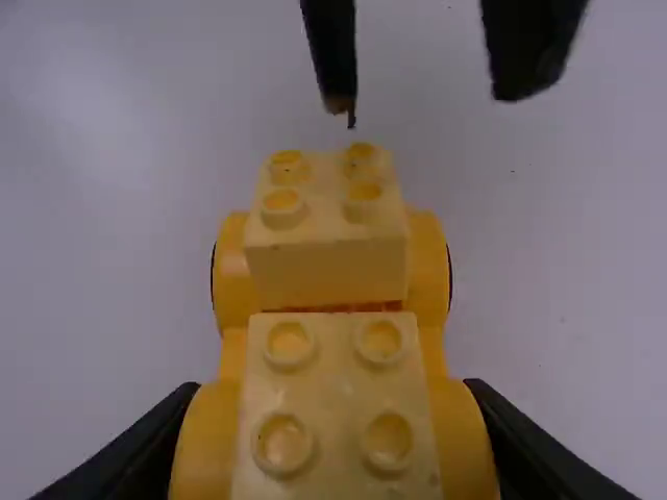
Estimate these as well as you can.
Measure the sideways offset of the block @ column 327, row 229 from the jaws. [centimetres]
Left: 0.2cm.
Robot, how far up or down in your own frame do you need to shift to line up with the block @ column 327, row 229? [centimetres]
Up: 4.4cm.
